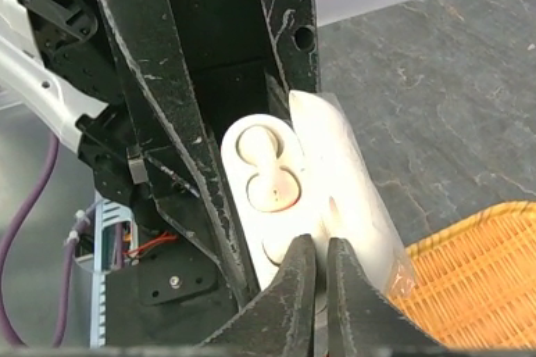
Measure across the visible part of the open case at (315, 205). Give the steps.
True size ≈ 3.9 cm
Endpoints: (246, 237), (371, 181)
Size in the image = √((371 − 246)² + (237 − 181)²) = 137 px
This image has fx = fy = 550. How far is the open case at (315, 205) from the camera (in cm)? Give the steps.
Distance = focal length × true size / size in the image = 550 × 3.9 / 137 = 15.7 cm
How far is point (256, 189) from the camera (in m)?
0.16
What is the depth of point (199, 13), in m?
0.19
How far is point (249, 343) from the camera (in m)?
0.08
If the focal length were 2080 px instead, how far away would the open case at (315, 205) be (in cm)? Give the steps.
Distance = focal length × true size / size in the image = 2080 × 3.9 / 137 = 59.2 cm
